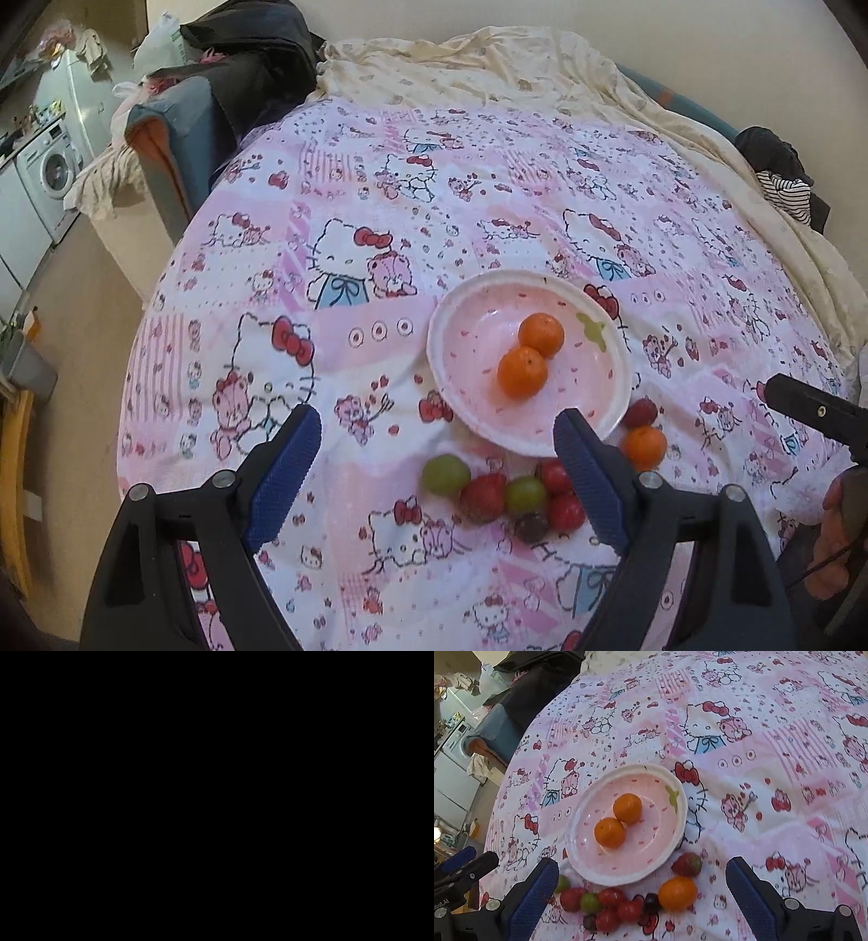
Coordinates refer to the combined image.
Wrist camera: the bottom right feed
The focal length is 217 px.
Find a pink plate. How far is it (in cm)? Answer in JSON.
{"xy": [672, 843], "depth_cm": 25.9}
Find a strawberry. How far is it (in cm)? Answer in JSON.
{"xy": [688, 864], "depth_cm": 22.9}
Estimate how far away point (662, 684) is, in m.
0.49
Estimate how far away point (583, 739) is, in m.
0.50
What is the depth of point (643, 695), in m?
0.50
